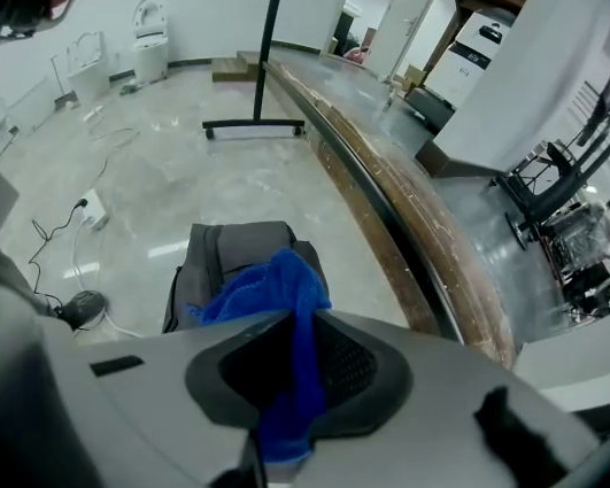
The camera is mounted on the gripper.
Between the floor @ (161, 179) and the spot at pixel (283, 105), the one that comes first in depth is the floor @ (161, 179).
For the spot at pixel (291, 86) versus the spot at pixel (369, 232), closer to the camera is the spot at pixel (291, 86).
The 3D distance between the spot at pixel (238, 75) and the floor @ (161, 179) comes to 1417mm.
